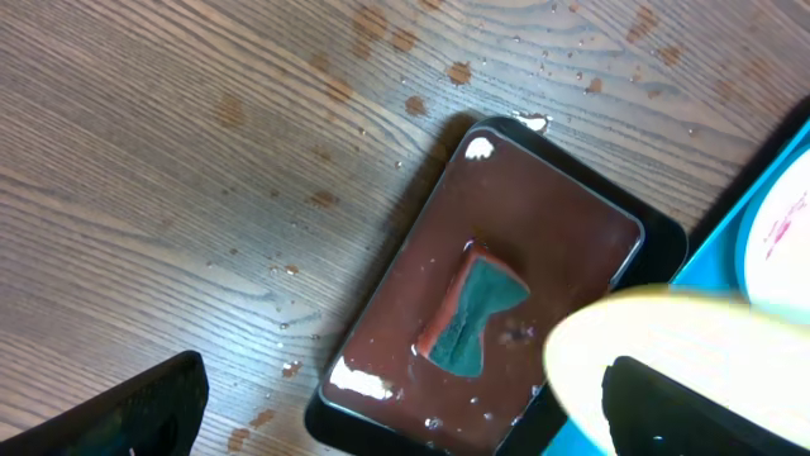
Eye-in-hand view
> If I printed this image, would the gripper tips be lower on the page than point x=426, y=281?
Yes.
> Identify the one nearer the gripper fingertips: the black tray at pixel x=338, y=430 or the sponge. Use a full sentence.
If you compare the black tray at pixel x=338, y=430 and the sponge, the one nearest the gripper jaws is the sponge.
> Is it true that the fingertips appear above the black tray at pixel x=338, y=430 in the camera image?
Yes.
